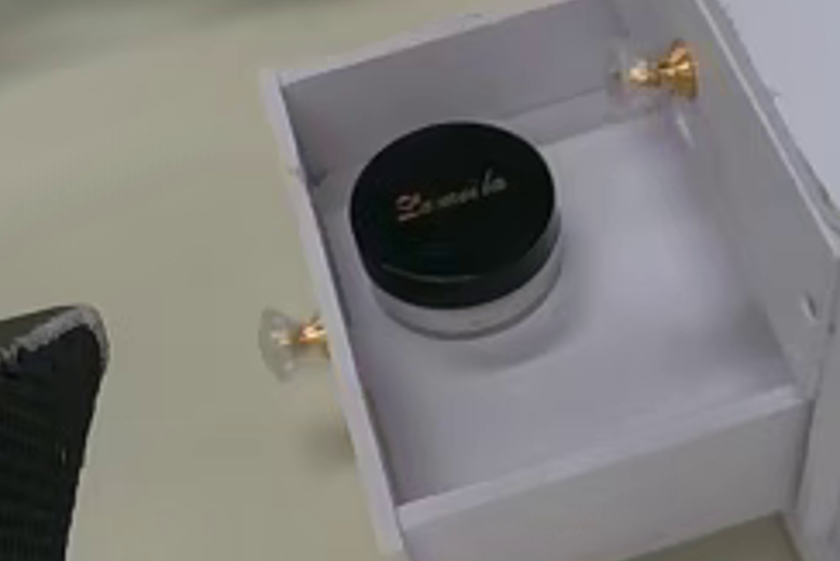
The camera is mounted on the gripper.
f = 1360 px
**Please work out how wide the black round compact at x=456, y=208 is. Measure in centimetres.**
Roughly 5.1 centimetres

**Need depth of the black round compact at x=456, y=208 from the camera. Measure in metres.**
Roughly 0.341 metres

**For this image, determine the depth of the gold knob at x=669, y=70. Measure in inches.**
Roughly 11.9 inches

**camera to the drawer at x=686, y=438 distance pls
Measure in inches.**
Roughly 11.3 inches

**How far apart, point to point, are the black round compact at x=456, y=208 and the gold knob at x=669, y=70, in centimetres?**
Roughly 6.8 centimetres

